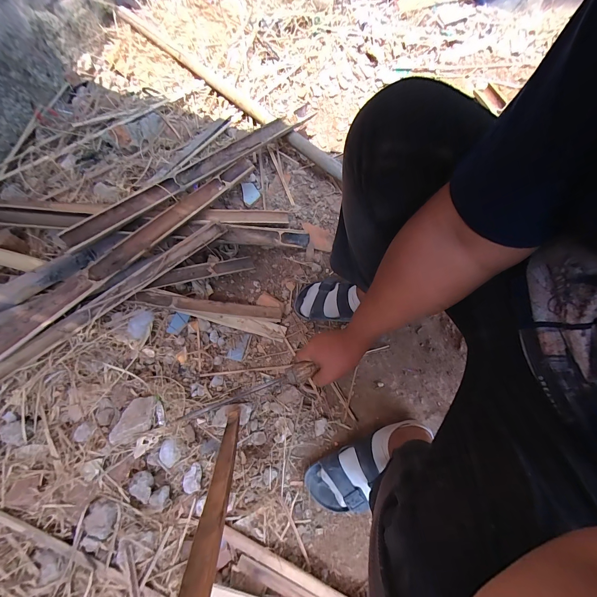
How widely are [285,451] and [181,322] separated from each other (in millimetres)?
391

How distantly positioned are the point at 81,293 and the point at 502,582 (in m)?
0.817

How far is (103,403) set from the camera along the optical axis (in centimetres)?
62.8

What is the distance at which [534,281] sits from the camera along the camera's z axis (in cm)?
27.1

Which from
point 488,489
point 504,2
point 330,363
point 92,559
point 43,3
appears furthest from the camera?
point 504,2

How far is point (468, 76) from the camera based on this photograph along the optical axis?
1.133 meters

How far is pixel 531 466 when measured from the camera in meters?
0.240

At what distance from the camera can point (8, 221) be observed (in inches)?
28.53

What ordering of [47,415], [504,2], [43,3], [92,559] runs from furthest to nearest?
1. [504,2]
2. [43,3]
3. [47,415]
4. [92,559]

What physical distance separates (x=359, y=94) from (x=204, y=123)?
0.611m

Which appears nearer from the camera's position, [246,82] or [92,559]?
[92,559]

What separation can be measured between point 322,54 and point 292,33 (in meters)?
0.245

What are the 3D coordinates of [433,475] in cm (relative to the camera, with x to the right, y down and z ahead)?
(13.0, 17.1, 26.9)

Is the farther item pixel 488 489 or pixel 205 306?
pixel 205 306

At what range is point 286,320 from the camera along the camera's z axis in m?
0.710

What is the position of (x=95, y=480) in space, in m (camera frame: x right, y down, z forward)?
(-0.413, 0.372, 0.568)

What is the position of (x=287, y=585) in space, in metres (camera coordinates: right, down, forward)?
(-0.020, 0.521, 0.506)

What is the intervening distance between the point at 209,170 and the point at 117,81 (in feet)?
2.751

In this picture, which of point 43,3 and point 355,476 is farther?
point 43,3

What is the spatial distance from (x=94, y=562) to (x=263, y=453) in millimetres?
368

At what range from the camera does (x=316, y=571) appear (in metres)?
0.533

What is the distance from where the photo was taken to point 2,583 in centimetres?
52.0

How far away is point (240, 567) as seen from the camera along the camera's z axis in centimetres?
51.5
